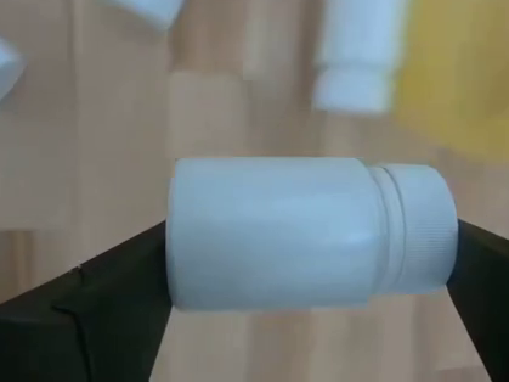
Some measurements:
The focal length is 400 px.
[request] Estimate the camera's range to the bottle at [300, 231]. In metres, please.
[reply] 0.088
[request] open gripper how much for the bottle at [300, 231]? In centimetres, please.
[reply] 3.6
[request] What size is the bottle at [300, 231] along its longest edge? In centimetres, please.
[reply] 6.8
